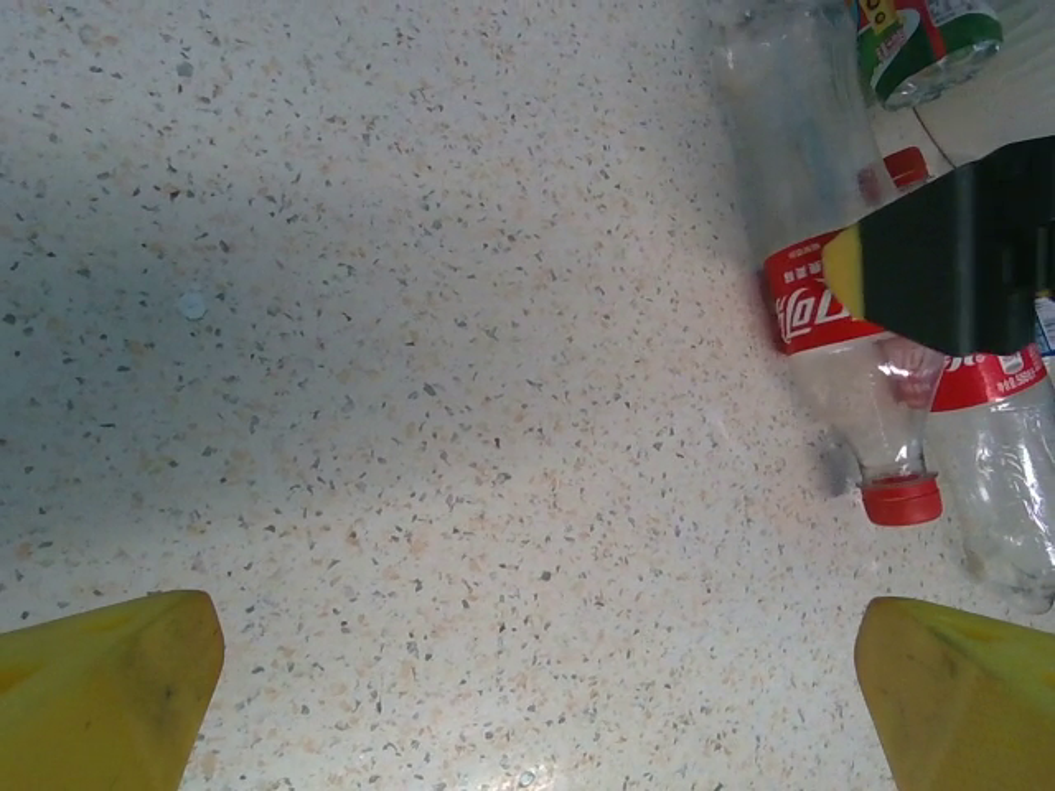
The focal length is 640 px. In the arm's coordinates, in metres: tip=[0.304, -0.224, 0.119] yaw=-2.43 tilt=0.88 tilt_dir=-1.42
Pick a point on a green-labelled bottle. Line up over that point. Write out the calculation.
Green-labelled bottle: pixel (923, 42)
Where the gripper would land: (332, 590)
Error right in the image: about 0.269 m
Error up in the image: about 0.272 m
Image right, in the arm's axes = (cos(yaw), sin(yaw)) = (cos(-2.43), sin(-2.43)) = (-0.757, -0.653)
Image up, in the arm's axes = (-sin(yaw), cos(yaw)) = (0.653, -0.757)
Move = error right * image right + error up * image up = 0.269 * (-0.757, -0.653) + 0.272 * (0.653, -0.757) = (-0.026, -0.382) m
Goal = tip + move = (0.304, -0.224) + (-0.026, -0.382) = (0.278, -0.606) m
Distance to move = sqrt((-0.026)^2 + (-0.382)^2) = 0.383 m
Lined up before moving (within 0.02 m)? 0.383 >= 0.02, so no
